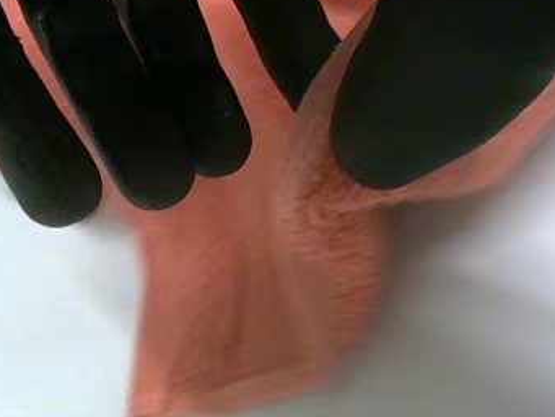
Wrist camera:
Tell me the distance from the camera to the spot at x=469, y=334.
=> 18.4 centimeters
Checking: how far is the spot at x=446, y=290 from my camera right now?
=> 19.4 centimeters
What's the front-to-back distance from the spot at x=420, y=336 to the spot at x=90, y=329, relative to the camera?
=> 6.3 centimeters
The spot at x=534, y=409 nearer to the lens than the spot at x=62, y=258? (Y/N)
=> Y
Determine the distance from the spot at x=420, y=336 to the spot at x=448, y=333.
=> 0.8 centimeters
